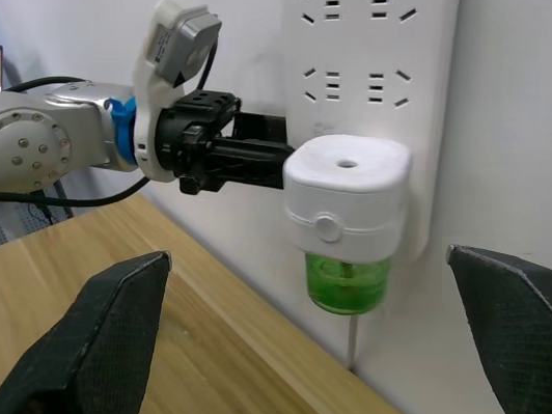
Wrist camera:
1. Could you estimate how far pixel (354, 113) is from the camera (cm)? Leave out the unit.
21.7
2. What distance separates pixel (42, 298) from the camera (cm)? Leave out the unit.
50.8
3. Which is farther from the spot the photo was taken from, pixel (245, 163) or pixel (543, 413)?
pixel (245, 163)
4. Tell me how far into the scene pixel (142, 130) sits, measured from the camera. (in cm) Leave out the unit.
24.9
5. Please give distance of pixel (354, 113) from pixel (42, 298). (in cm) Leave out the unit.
47.9
